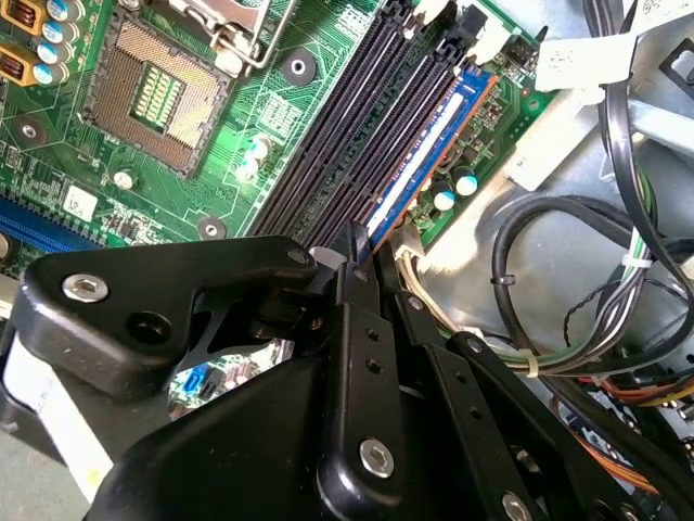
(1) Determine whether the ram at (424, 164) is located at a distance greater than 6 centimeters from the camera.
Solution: Yes.
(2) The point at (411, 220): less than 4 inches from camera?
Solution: No.
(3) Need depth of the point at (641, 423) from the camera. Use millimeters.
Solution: Approximately 188 millimeters.
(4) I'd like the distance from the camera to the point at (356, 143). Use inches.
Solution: Approximately 6.2 inches.
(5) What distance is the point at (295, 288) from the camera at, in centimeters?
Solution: Approximately 10.9 centimeters.
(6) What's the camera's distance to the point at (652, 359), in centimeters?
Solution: Approximately 14.1 centimeters.
